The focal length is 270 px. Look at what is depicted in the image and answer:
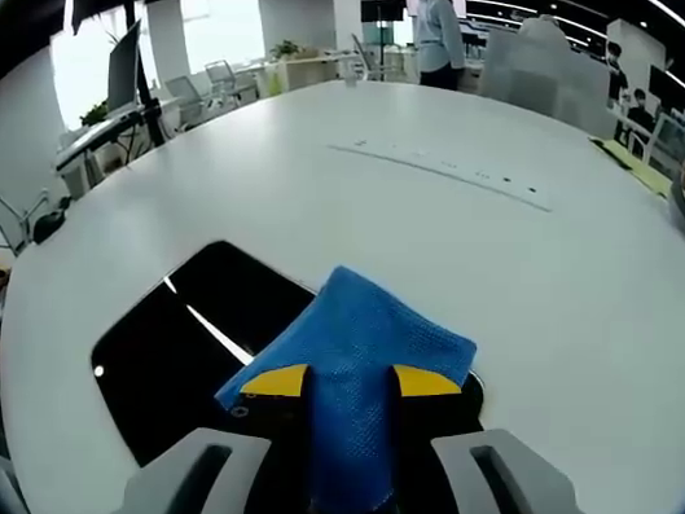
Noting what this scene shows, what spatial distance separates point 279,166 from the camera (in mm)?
332

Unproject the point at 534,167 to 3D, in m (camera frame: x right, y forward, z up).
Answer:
(0.277, 0.307, 0.125)

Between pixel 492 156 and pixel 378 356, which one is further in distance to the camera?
pixel 492 156

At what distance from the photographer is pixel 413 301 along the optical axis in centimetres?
17.2

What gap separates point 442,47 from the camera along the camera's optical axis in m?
1.647

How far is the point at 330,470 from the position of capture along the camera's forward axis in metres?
0.087

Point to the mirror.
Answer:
(185,343)

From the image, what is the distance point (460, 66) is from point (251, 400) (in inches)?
101.50

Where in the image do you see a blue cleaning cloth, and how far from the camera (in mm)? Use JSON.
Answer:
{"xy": [360, 350], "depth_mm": 122}

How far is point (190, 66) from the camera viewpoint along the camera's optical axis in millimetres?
3466

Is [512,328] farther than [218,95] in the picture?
No

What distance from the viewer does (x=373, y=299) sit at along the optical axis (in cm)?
14.0

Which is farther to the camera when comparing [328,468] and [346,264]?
[346,264]

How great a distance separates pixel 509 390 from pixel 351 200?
0.211 metres

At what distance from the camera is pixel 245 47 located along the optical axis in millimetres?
3994

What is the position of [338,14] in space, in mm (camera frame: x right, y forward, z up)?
(-36, 4569, 5722)

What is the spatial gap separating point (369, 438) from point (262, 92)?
5.035 meters

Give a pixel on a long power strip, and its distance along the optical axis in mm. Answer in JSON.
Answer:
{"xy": [444, 168], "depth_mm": 301}

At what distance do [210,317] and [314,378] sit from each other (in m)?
0.093

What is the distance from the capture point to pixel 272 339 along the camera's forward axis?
152 millimetres
